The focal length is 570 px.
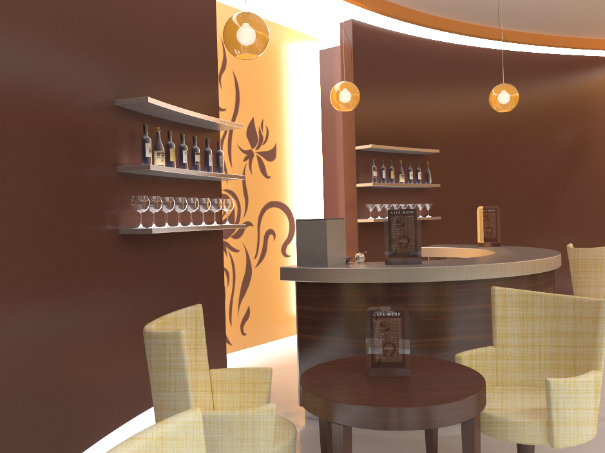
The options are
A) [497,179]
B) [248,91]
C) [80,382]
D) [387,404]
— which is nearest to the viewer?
[387,404]

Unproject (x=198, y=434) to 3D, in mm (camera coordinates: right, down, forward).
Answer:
(-237, 473, 1304)

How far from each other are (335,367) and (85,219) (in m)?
1.76

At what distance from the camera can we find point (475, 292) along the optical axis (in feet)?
12.8

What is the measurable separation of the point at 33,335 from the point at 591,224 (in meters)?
8.20

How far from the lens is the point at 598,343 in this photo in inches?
108

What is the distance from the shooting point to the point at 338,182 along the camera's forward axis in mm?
7902

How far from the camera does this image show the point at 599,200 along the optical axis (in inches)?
344

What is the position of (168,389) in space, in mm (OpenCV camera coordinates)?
(-552, 672, 2363)

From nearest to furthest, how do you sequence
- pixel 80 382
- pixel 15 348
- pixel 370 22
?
pixel 15 348 → pixel 80 382 → pixel 370 22

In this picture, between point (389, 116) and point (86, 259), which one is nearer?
point (86, 259)

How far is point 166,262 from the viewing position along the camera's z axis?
4390mm

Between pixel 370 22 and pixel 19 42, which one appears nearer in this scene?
pixel 19 42

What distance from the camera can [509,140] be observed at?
27.2ft

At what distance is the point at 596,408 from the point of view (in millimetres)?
2725

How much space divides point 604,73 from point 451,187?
3.30 metres

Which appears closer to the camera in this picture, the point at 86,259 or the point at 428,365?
the point at 428,365

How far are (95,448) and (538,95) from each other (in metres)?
7.57

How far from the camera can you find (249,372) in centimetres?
297

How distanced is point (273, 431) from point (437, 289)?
184 centimetres

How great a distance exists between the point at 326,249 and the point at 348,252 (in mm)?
2925

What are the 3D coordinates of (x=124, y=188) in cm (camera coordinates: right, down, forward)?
(-121, -26, 391)

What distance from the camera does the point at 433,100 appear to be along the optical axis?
25.2 ft
